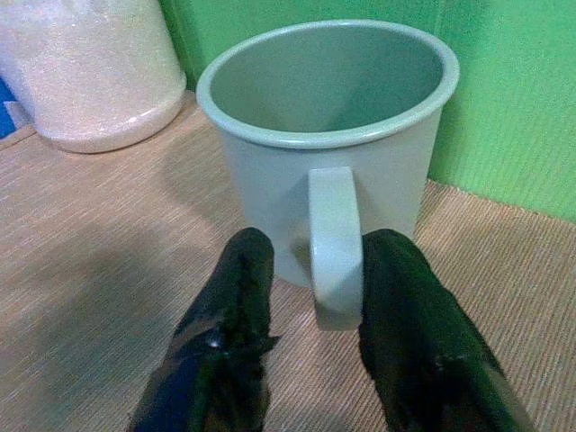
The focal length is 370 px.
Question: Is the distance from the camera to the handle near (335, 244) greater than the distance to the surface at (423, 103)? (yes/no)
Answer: no

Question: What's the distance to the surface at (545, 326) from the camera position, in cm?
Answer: 13.8cm

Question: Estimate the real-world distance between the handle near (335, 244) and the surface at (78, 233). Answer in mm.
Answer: 174mm

